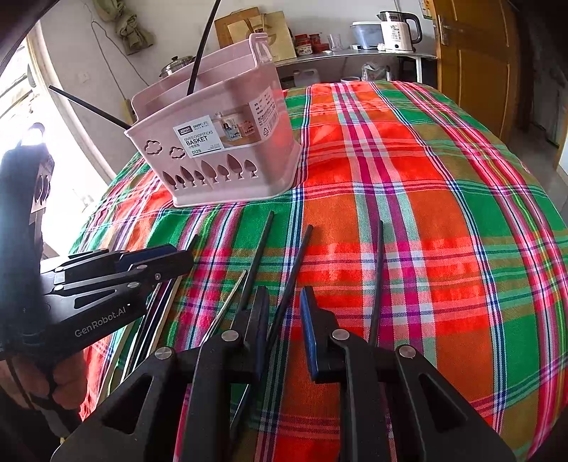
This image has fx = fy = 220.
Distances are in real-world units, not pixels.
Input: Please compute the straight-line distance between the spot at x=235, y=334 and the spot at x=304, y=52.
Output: 140.5 cm
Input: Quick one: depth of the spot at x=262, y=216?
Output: 18.0 cm
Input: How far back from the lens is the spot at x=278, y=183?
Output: 19.0 cm
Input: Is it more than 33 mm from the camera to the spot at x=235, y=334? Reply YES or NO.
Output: YES
